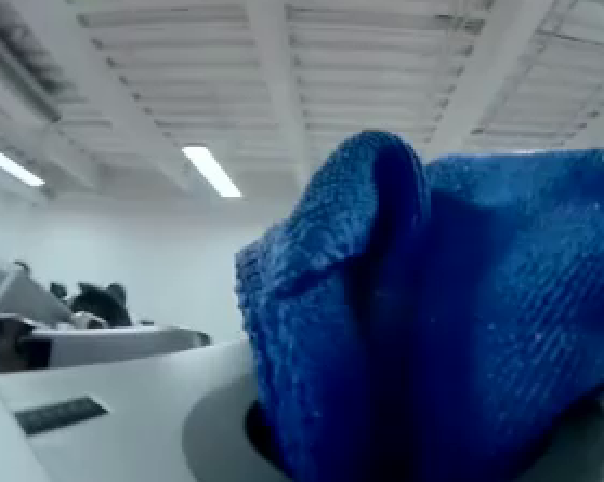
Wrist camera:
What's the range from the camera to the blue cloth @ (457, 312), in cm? The camera is 9.0 cm from the blue cloth @ (457, 312).
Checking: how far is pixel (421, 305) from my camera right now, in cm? About 9.7 cm from the camera.
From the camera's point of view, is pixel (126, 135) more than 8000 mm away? no
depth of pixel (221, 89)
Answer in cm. 272.8 cm, roughly.
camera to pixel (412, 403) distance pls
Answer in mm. 99 mm or so.
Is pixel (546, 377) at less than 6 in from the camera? yes
